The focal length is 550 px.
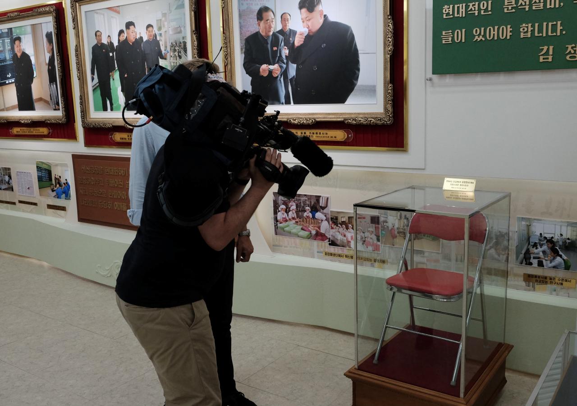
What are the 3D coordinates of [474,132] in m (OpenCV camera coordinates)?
(1.25, -0.47, 3.69)

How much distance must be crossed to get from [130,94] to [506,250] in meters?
3.85

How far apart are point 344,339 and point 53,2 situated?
463cm

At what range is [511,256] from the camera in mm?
3744

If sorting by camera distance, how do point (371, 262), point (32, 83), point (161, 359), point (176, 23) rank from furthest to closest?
point (32, 83)
point (176, 23)
point (371, 262)
point (161, 359)

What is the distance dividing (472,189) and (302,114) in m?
1.56

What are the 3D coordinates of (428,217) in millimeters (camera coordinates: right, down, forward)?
(702, 72, 2764)

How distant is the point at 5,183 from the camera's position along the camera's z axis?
7172 millimetres

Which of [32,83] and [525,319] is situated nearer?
[525,319]

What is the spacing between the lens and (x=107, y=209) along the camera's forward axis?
593 centimetres

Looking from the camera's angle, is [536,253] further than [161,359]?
Yes

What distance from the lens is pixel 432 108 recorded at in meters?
3.83

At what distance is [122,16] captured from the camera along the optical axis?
5.34 metres

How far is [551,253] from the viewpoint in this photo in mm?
3576

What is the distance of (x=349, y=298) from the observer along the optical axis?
168 inches

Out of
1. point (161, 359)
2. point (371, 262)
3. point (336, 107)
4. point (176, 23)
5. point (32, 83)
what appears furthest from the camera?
point (32, 83)

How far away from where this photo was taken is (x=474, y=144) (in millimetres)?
3699

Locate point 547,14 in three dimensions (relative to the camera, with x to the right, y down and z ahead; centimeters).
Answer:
(152, -111, 324)

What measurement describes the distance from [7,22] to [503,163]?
5.73 meters

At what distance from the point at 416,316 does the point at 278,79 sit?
7.33 feet

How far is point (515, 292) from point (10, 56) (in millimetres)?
6014

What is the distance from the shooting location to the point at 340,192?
440 centimetres

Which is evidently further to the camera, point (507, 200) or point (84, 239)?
point (84, 239)
